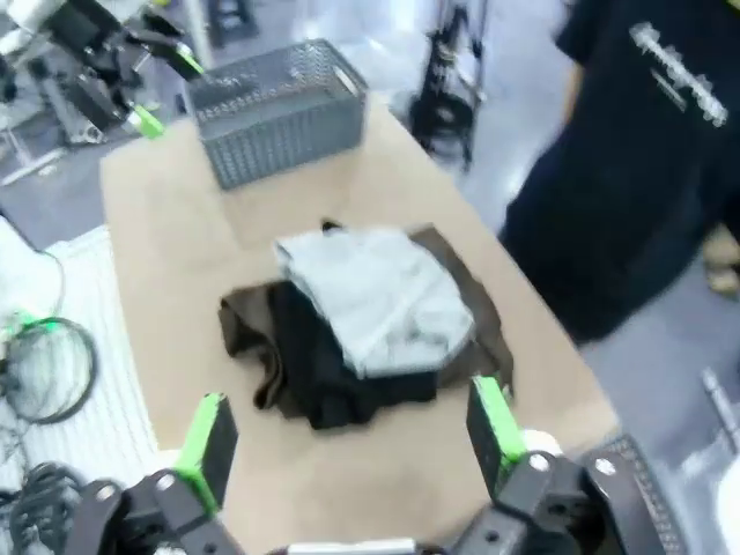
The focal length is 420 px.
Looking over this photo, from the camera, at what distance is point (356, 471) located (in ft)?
1.610

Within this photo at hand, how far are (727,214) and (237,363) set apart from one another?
69.7 cm

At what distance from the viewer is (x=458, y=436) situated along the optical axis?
517 mm

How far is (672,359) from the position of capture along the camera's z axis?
5.023 feet

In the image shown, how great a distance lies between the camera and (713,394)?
4.649ft

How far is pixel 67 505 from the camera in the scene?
0.516m

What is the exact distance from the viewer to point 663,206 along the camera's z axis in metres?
0.458

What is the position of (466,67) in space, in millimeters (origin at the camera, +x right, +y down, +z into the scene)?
(608, -1373, 2356)

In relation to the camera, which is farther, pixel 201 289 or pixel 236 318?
pixel 201 289

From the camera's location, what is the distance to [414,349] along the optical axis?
0.464 m

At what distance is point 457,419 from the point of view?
0.529 meters

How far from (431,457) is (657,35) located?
24.46 inches

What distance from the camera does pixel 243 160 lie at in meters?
0.659

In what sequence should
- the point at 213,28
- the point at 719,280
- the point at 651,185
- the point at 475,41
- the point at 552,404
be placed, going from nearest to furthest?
the point at 651,185
the point at 552,404
the point at 475,41
the point at 719,280
the point at 213,28

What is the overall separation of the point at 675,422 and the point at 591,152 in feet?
4.932

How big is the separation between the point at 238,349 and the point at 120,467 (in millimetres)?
357

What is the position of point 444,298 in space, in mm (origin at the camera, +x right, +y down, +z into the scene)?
(88, 15, 490)

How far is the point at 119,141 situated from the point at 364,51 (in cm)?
154.5

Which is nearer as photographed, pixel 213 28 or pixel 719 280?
pixel 719 280

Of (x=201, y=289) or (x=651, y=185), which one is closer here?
(x=651, y=185)

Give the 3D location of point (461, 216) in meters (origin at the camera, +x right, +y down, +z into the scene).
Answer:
(0.156, -0.117, 0.696)

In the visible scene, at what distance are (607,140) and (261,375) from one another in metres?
0.586

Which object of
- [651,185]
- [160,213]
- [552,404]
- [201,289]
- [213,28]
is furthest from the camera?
[213,28]
